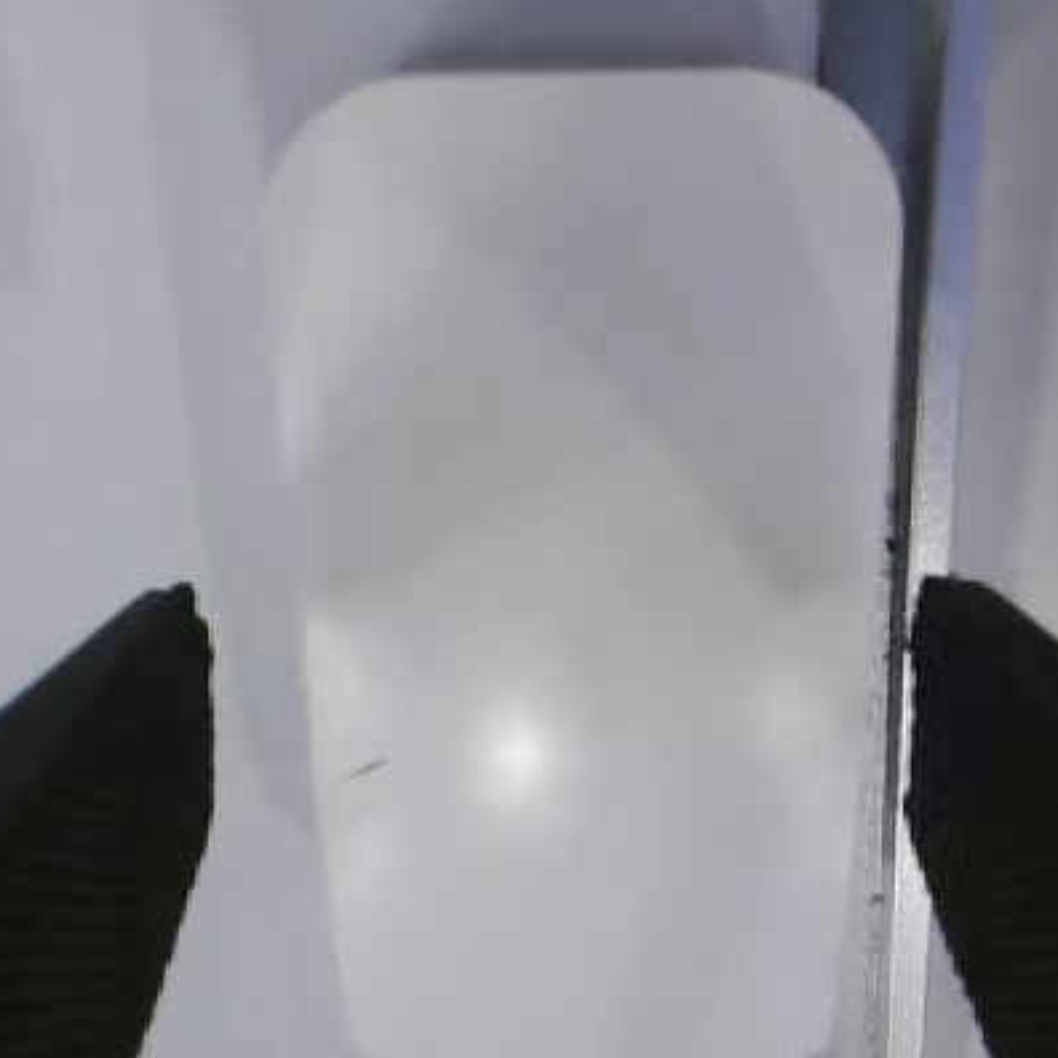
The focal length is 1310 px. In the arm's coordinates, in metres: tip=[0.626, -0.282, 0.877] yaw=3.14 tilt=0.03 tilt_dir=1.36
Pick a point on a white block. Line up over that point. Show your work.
White block: at (578, 578)
Where the gripper would land: (556, 596)
Error right in the image ≈ 0.002 m
Error up in the image ≈ 0.002 m
Image right, in the arm's axes = (cos(yaw), sin(yaw)) = (cos(3.14), sin(3.14)) = (-1.000, 0.002)
Image up, in the arm's axes = (-sin(yaw), cos(yaw)) = (-0.002, -1.000)
Move = error right × image right + error up × image up = 0.002 × (-1.000, 0.002) + 0.002 × (-0.002, -1.000) = (-0.002, -0.002) m
Goal = tip + move = (0.626, -0.282) + (-0.002, -0.002) = (0.624, -0.284) m
Length of the move = √((-0.002)² + (-0.002)²) = 0.003 m
Lined up already (within 0.02 m)? 0.003 < 0.02, so yes
